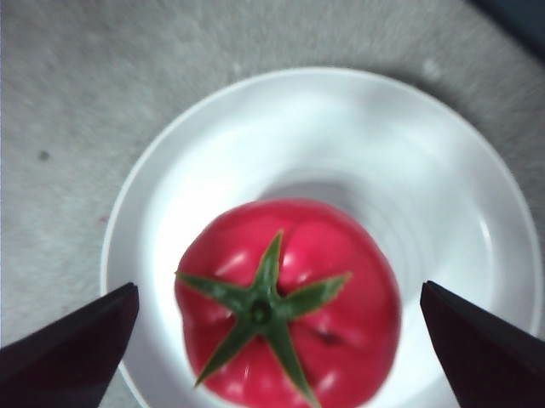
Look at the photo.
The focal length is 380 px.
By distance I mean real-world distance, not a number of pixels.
the point at (227, 286) to the point at (353, 324) dist ... 4 cm.
less depth (the point at (501, 36) vs the point at (353, 324)) ... The point at (353, 324).
camera depth of the point at (376, 102) ... 16 cm.
the point at (226, 150) camera depth ... 18 cm.
the point at (501, 36) ↔ the point at (226, 150) distance ... 13 cm.
depth reading for the point at (317, 373) ... 11 cm.
3D distance between the point at (376, 102) and the point at (203, 303) ... 11 cm.
distance from camera to the point at (203, 303) ... 12 cm.
